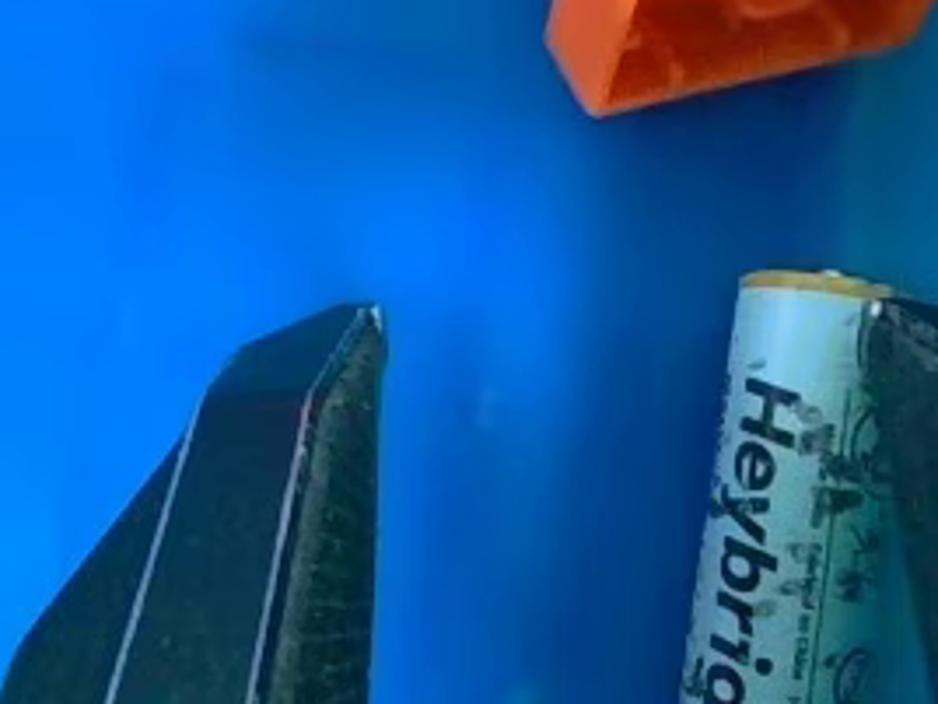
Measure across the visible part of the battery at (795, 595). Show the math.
Physical size ~ 1.4 cm
Opposite edges: (699, 582), (876, 607)
Size in pixels = sqrt((876 - 699)**2 + (607 - 582)**2) = 179 px
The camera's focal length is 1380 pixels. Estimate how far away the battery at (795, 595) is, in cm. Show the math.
Distance from the camera = focal length * physical size / size in pixels = 1380 * 1.4 / 179 = 10.8 cm
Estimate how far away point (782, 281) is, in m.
0.116
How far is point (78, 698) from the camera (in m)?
0.064
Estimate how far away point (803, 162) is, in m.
0.130
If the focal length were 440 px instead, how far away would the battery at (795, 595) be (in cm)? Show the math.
Distance from the camera = focal length * physical size / size in pixels = 440 * 1.4 / 179 = 3.4 cm
